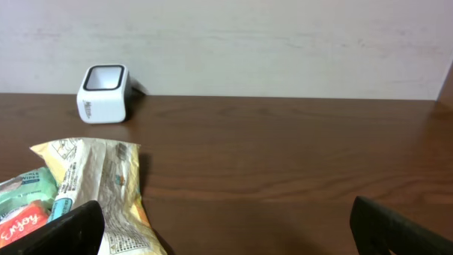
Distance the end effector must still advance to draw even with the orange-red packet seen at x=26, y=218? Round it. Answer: About 11 cm.
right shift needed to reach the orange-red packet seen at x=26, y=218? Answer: No.
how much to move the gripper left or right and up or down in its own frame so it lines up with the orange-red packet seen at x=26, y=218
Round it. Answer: Left 19 cm and down 10 cm.
